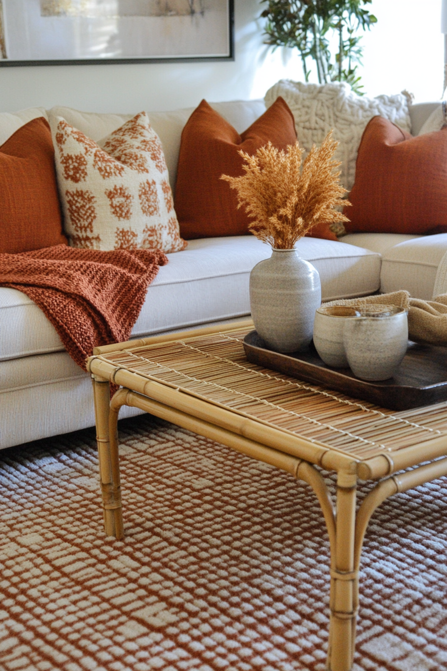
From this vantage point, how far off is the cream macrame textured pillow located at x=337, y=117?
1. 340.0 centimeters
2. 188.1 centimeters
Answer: 1
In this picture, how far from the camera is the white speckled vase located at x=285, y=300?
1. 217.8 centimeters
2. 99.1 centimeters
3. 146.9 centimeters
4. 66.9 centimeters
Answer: 1
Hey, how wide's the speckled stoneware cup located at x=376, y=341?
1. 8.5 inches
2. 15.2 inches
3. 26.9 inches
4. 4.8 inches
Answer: 4
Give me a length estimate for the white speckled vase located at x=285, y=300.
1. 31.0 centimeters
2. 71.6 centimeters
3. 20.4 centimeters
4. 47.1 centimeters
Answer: 3
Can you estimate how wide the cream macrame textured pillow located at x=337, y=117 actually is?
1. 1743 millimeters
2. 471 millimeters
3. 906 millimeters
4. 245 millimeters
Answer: 2
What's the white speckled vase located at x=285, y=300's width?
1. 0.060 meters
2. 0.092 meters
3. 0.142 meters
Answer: 3
